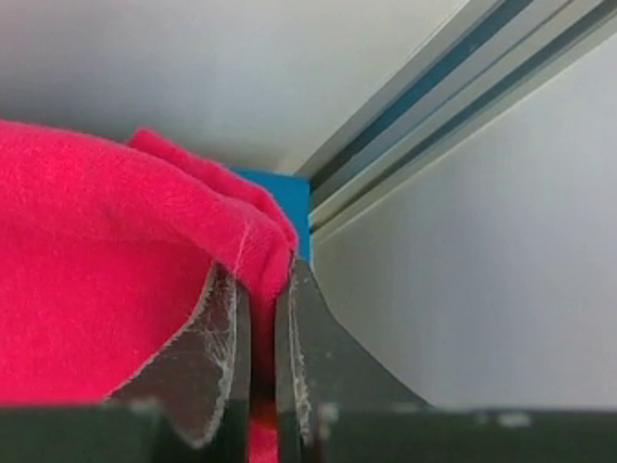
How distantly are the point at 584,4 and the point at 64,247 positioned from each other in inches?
7.11

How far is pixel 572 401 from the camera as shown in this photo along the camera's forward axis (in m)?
0.252

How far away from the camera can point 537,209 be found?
0.268 m

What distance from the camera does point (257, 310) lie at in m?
0.120

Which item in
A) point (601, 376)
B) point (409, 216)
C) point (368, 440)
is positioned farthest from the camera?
point (409, 216)

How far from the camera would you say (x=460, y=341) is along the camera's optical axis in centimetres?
30.8

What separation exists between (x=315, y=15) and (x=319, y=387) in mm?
196

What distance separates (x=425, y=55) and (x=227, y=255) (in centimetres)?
18.1

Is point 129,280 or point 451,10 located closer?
point 129,280

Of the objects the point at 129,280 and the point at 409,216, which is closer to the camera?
the point at 129,280

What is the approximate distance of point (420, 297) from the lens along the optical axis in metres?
0.335

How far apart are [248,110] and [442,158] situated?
3.51 inches

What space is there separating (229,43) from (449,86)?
3.54 inches

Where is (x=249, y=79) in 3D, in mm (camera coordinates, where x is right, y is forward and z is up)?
(-25, 295, 64)

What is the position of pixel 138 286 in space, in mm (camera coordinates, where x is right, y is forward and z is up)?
(-38, 160, -12)

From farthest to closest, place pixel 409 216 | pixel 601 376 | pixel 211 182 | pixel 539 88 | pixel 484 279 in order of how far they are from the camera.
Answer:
pixel 409 216 → pixel 484 279 → pixel 539 88 → pixel 601 376 → pixel 211 182

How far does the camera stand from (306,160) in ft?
1.231

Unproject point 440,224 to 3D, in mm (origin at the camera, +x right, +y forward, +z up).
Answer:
(58, 322, 4)

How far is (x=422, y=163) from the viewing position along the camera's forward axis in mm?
331

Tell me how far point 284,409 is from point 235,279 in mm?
55

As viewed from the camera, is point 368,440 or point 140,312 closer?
point 368,440

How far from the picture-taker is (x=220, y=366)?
9.3 centimetres

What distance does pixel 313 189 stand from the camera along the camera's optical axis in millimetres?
386
